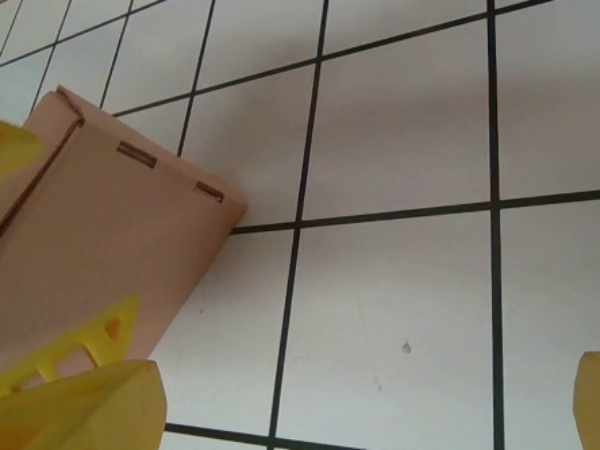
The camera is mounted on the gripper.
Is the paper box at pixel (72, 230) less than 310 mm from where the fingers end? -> Yep.
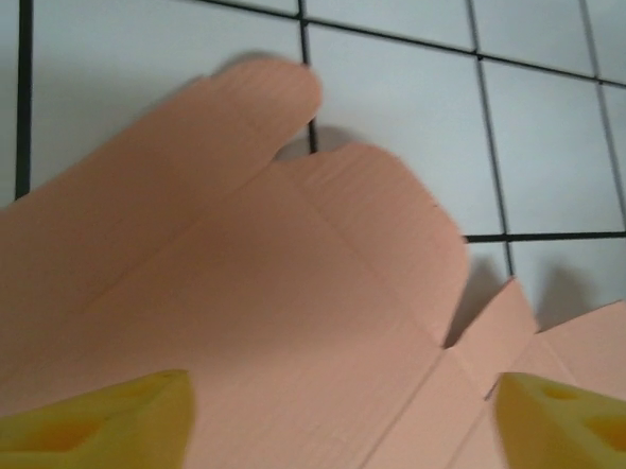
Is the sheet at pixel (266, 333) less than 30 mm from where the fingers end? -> Nope.
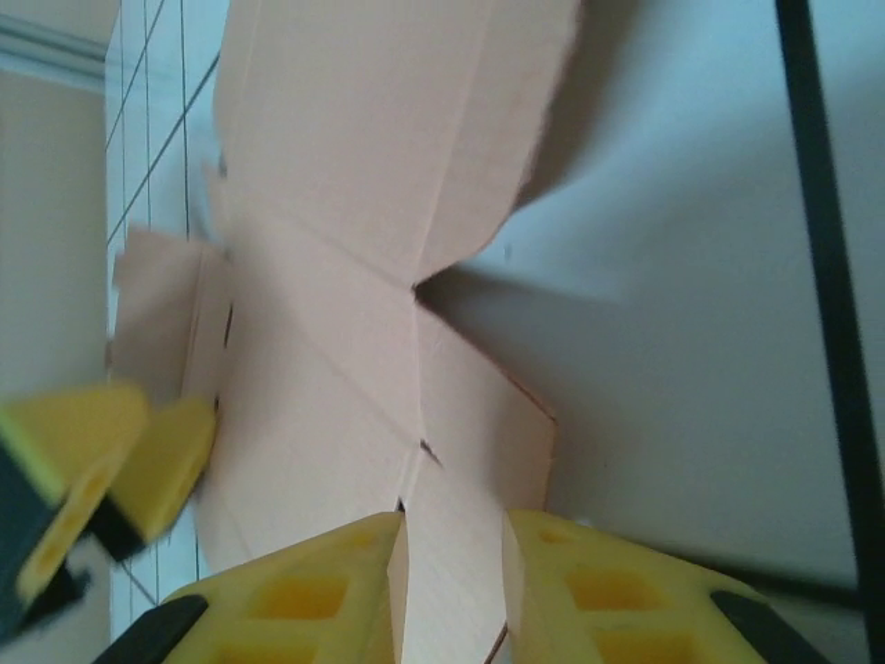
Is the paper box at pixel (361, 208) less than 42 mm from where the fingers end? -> Nope.
